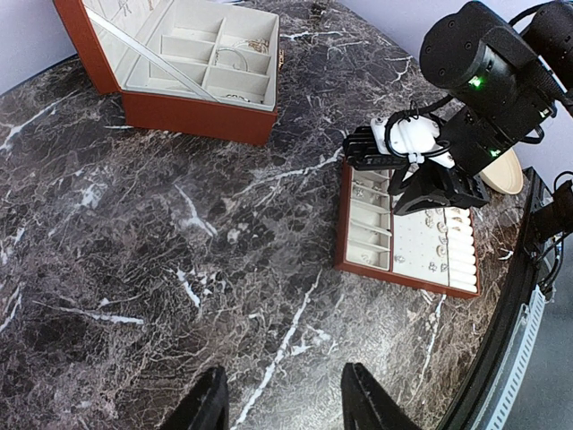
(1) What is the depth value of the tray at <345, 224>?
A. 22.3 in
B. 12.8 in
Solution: B. 12.8 in
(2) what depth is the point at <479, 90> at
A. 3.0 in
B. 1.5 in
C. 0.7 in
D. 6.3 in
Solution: D. 6.3 in
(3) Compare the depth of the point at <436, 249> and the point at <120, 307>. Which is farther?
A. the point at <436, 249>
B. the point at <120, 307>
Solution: A. the point at <436, 249>
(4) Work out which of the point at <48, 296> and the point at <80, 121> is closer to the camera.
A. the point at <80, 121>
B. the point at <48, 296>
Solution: B. the point at <48, 296>
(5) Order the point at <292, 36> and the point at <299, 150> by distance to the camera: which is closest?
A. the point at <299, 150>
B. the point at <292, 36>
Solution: A. the point at <299, 150>
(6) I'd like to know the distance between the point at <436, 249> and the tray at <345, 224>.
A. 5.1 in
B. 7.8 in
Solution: A. 5.1 in
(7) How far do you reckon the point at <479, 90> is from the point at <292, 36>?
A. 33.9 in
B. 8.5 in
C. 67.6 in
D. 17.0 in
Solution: D. 17.0 in
